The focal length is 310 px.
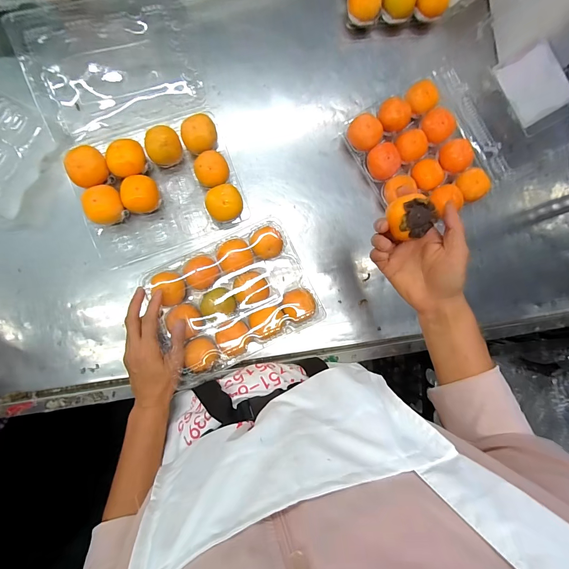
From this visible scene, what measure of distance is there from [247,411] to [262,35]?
0.543 meters

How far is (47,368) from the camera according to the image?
450 mm

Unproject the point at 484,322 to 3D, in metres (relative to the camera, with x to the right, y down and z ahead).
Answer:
(0.337, 0.066, 0.534)

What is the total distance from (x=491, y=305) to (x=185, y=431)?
1.695 ft

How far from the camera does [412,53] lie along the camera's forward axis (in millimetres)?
525

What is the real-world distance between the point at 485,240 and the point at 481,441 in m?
0.340

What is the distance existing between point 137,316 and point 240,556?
0.312 metres

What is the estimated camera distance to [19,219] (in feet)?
1.415

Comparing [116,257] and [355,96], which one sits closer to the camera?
[116,257]

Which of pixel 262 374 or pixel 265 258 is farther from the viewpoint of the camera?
pixel 265 258

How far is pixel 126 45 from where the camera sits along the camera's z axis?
0.470 metres

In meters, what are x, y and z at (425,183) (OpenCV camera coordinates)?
(0.214, -0.153, 0.487)

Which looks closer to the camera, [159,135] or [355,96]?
[159,135]

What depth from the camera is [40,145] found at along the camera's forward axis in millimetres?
435

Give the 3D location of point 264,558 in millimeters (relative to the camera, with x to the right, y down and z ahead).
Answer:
(-11, 151, 167)

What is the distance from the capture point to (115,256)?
0.458 meters

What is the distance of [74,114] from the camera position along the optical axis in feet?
1.472

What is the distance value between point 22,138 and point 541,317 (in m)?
0.833

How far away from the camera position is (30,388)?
44.8 centimetres

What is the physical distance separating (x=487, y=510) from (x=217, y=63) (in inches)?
23.22

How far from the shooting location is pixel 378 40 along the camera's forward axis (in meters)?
0.520

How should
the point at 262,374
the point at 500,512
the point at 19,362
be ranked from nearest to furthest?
1. the point at 500,512
2. the point at 262,374
3. the point at 19,362

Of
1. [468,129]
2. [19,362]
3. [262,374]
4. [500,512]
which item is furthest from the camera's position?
[468,129]
